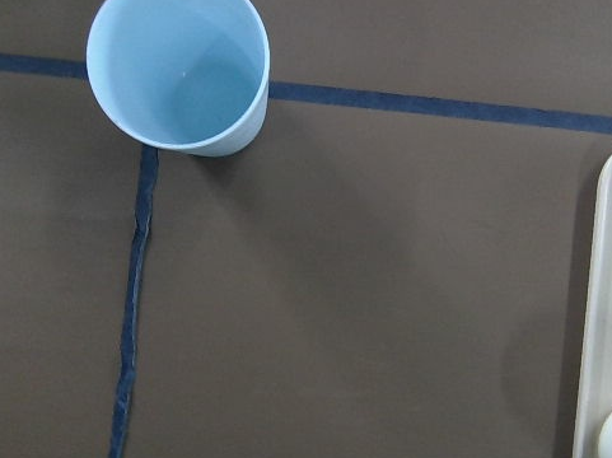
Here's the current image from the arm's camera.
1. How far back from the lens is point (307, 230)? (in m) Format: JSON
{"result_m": 0.328}
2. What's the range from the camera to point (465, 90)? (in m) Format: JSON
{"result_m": 0.330}
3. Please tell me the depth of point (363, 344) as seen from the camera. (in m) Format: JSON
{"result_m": 0.324}
